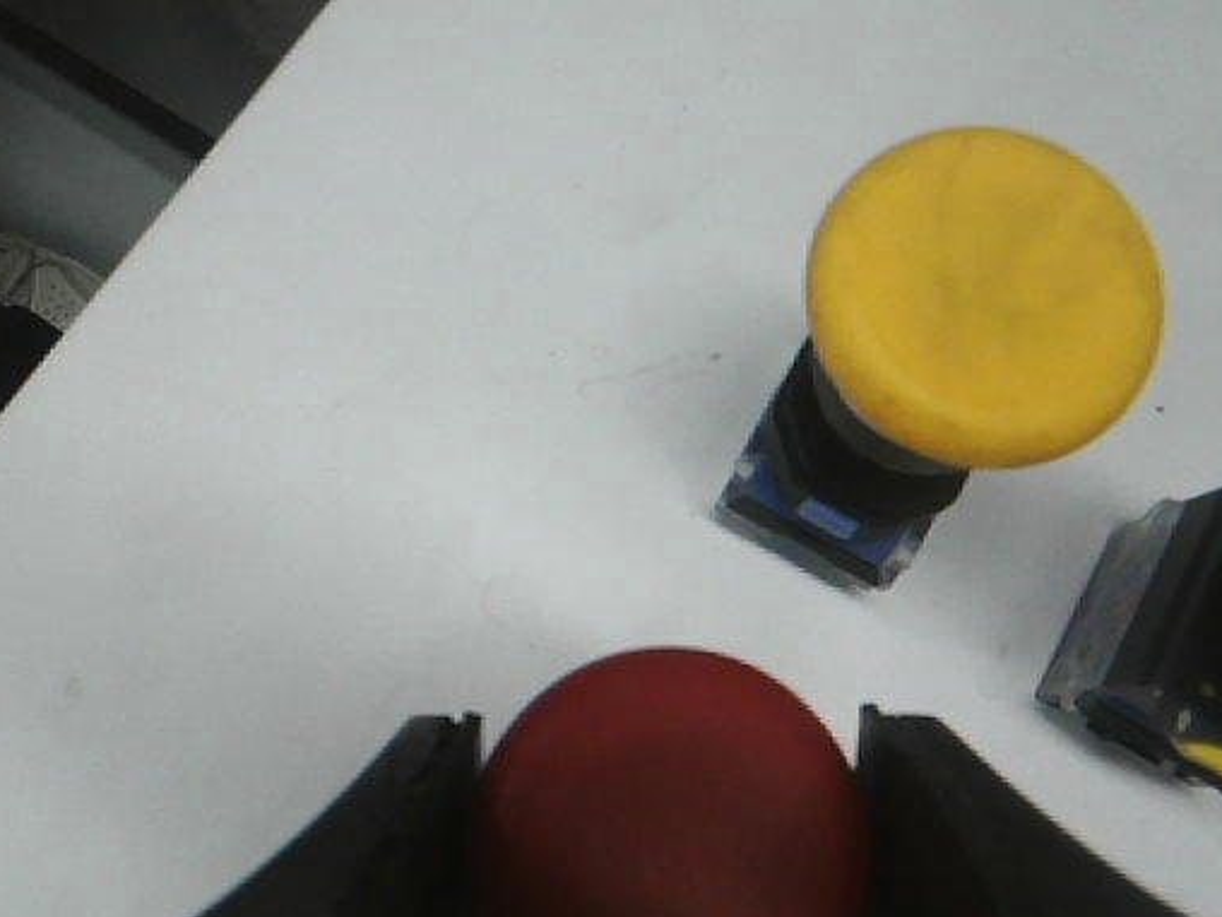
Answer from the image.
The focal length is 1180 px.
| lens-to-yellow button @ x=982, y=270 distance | 0.12 metres |
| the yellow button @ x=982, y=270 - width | 0.04 metres |
